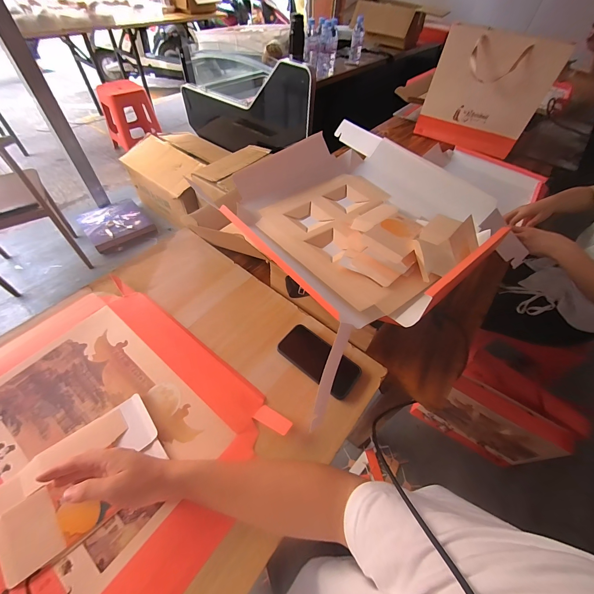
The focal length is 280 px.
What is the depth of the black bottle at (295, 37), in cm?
132.8
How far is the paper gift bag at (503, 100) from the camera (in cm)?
104.2
